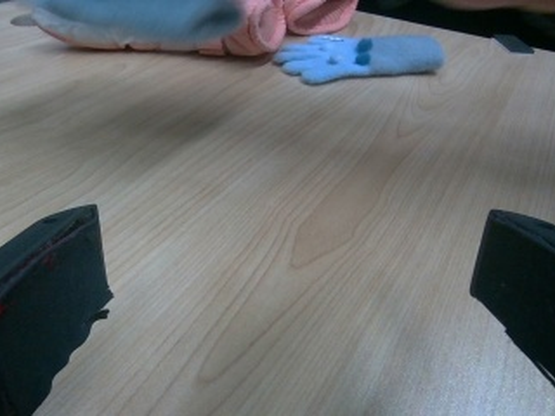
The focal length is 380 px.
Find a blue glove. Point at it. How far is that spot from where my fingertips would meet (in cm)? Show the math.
Where the fingertips would meet: at (285, 233), depth ~ 11.4 cm
Blue glove: at (325, 59), depth ~ 30.8 cm
Forward = object depth - fingertip depth = 30.8 - 11.4 = 19.4 cm
Right of the fingertips ~ 4.9 cm
Down from the fingertips ~ -13.0 cm
Straight-line distance = sqrt(forward**2 + right**2 + down**2) = sqrt(19.4**2 + 4.9**2 + (-13.0)**2) = 23.9 cm
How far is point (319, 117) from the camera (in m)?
0.252
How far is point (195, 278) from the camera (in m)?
0.152
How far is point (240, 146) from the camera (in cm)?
22.3
